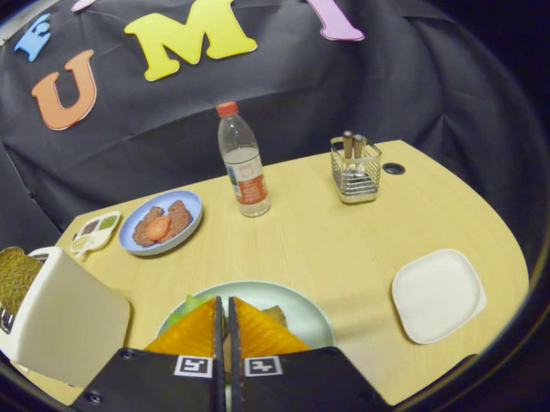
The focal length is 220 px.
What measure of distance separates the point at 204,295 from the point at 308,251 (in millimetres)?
167

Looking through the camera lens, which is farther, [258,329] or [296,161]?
[296,161]

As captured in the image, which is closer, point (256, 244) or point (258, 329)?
point (258, 329)

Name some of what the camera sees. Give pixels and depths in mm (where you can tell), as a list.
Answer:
- empty white tray (438,295)
- plate (307,318): 214 mm
- bread slice (10,277)
- toaster (62,324)

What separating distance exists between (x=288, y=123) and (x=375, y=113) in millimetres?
352

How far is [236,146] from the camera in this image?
1.059 ft

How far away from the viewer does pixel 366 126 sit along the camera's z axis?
2.261 feet

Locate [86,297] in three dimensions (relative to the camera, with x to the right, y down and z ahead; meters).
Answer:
(-0.212, 0.129, 0.157)

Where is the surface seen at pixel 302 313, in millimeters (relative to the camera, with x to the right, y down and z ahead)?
(38, 142, 220)

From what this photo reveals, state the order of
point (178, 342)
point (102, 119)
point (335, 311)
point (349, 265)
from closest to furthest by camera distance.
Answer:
point (178, 342) < point (335, 311) < point (349, 265) < point (102, 119)

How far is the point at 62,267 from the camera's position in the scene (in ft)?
0.453

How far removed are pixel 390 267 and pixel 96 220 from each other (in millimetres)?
720

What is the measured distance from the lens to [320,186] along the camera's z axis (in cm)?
47.5

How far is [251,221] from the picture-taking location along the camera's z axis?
1.342 ft

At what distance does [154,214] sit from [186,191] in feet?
0.328

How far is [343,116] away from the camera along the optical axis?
2.139ft

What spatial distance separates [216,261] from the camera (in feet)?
1.082

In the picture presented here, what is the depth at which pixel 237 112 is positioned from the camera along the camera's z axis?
0.298 metres
